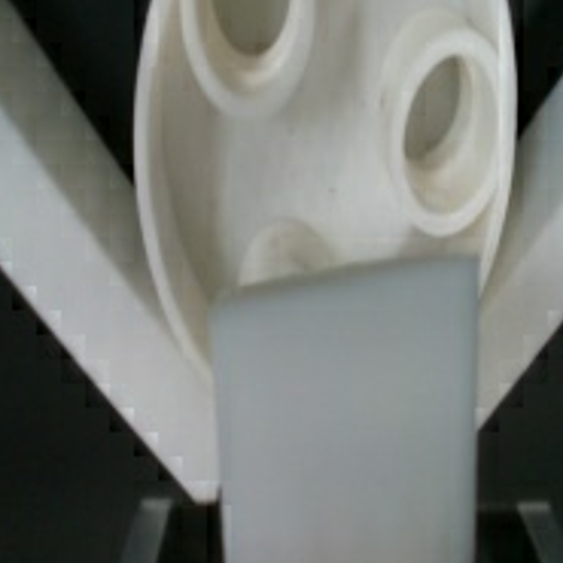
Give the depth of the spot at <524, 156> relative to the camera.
0.154 m
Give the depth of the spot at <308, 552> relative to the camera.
0.072 m
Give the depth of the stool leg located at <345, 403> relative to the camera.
0.069 m
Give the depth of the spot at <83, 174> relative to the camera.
0.138 m
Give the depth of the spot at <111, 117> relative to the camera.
0.150 m
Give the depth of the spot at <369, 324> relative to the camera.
0.068 m
